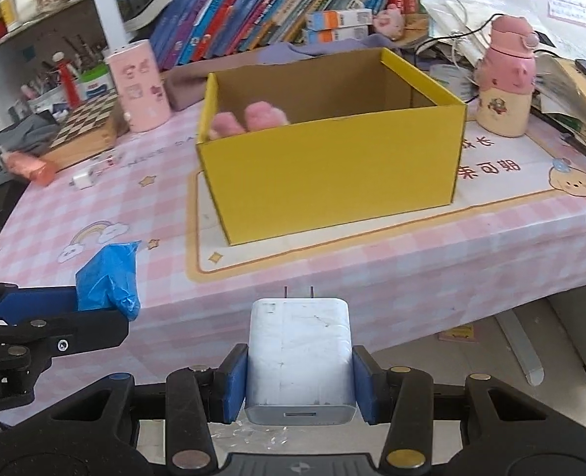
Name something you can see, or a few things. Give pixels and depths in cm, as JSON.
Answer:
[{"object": "pink bottle", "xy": [506, 83], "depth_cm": 41.4}, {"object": "blue packet", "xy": [109, 278], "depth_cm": 15.2}, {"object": "white plug charger", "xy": [299, 357], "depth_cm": 12.5}]

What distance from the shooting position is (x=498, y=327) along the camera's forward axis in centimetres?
104.1

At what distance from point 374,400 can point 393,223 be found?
0.287 metres

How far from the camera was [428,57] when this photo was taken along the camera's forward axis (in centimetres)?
72.5

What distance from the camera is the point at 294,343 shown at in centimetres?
12.9

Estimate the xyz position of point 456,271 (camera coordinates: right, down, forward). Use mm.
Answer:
(172, 33, 357)

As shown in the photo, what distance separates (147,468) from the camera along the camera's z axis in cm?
4.8

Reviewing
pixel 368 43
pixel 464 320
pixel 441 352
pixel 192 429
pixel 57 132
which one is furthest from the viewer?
pixel 441 352

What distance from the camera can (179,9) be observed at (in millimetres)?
696

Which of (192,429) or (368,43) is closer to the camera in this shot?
(192,429)

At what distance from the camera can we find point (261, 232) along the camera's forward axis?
0.356m

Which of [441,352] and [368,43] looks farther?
[441,352]

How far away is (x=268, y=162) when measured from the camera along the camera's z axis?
0.996ft

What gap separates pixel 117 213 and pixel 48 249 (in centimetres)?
11.2

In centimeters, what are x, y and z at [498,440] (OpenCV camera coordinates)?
(3.9, 3.7, 5.3)

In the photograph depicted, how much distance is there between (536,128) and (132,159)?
2.171 feet

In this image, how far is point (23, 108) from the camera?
0.789 m

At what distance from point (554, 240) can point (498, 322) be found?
2.695ft
